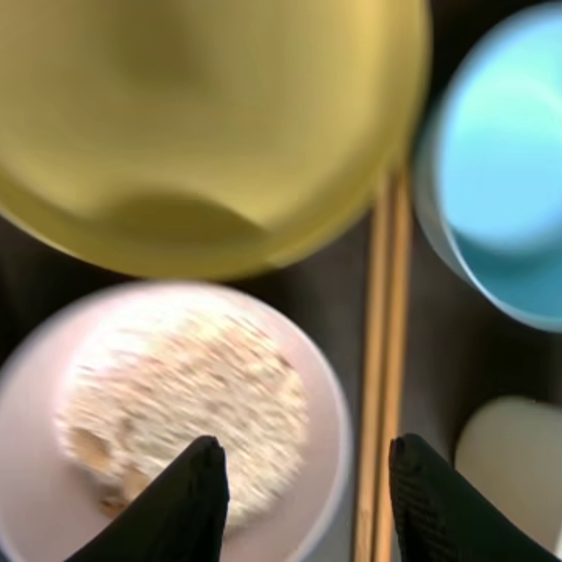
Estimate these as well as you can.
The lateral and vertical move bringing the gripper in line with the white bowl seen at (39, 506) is 0.094 m left and 0.080 m down.
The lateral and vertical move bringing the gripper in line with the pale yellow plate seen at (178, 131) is 0.048 m left and 0.037 m up.
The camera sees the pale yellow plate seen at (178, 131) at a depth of 0.202 m.
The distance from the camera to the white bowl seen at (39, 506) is 0.181 m.
